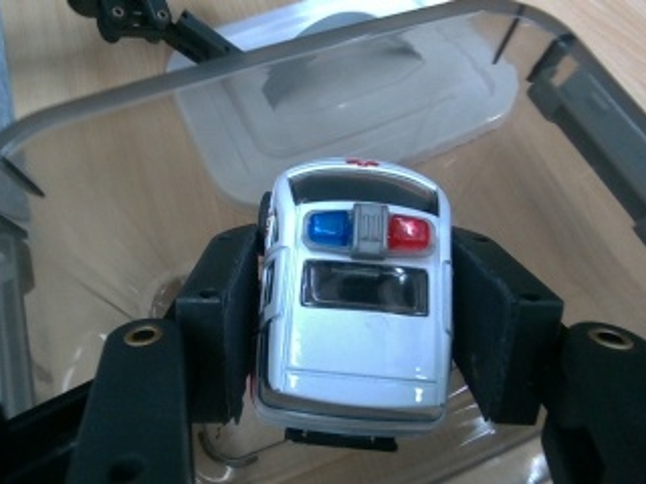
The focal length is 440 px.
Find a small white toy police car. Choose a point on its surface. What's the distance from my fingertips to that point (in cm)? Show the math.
Where the fingertips would meet: pixel (338, 266), depth ≈ 11.2 cm
Small white toy police car: pixel (354, 339), depth ≈ 8.2 cm
Ahead = object depth - fingertip depth = 8.2 - 11.2 = -3.0 cm
Right of the fingertips ≈ 0.1 cm
Down from the fingertips ≈ 1.2 cm
Total distance = √(ahead² + right² + down²) = √((-3.0)² + 0.1² + 1.2²) = 3.2 cm
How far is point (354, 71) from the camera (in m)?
0.340
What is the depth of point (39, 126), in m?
0.312
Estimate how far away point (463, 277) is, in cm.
8.9
